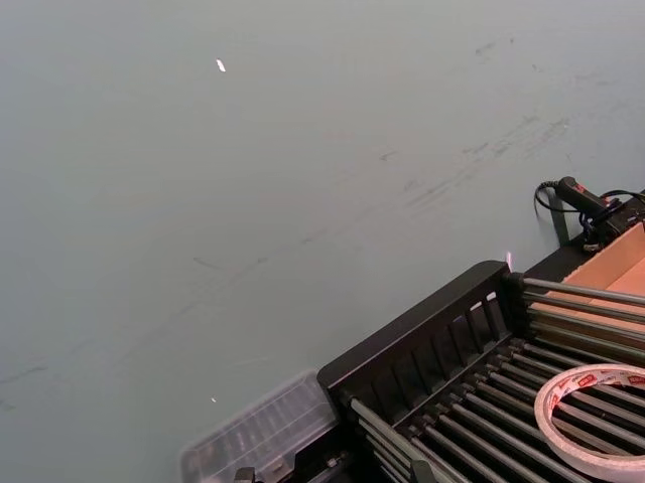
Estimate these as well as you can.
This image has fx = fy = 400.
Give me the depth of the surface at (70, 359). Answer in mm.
I'd estimate 379 mm.
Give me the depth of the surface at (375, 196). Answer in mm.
I'd estimate 456 mm.
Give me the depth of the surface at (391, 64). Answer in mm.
I'd estimate 427 mm.
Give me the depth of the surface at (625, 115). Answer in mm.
I'd estimate 605 mm.
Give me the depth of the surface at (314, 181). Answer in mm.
I'd estimate 421 mm.
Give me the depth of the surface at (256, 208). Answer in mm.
I'd estimate 405 mm.
